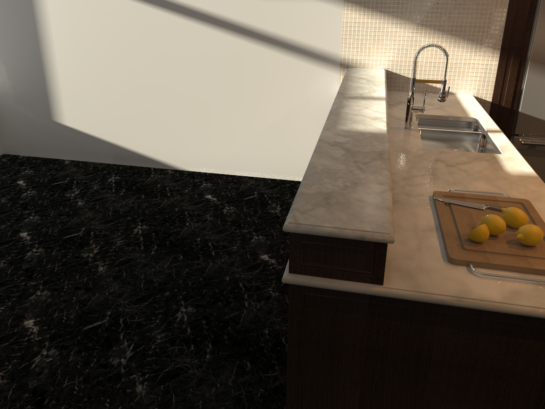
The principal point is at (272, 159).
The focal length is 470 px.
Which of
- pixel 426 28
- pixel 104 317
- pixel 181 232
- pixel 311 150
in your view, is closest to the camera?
pixel 104 317

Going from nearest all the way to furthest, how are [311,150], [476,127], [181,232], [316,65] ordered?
[476,127]
[181,232]
[316,65]
[311,150]

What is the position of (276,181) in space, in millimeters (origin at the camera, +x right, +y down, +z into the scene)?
(38, 206, 4452)

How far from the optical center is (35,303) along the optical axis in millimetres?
2747

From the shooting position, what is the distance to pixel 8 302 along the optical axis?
2755mm

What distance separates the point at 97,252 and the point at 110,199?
86cm

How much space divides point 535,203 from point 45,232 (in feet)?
10.6

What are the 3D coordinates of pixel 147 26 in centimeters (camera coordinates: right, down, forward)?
(-113, -121, 427)

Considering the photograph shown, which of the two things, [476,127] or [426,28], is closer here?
[476,127]

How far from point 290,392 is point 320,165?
32.9 inches

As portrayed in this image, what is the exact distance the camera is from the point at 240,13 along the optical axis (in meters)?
4.05

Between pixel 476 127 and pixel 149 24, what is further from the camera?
pixel 149 24

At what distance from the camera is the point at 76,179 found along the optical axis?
4465 mm

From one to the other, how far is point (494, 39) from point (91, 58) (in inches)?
140

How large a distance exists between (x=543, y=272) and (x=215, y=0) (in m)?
3.38

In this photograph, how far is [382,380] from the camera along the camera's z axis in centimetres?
157

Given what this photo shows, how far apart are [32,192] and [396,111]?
3.20 metres

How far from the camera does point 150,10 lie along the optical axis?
4211mm

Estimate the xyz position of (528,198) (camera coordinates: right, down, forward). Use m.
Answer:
(1.10, 0.17, 2.01)

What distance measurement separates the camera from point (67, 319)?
103 inches

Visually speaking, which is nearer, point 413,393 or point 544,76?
point 413,393

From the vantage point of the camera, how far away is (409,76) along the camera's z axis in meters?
3.93

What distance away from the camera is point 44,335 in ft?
8.21
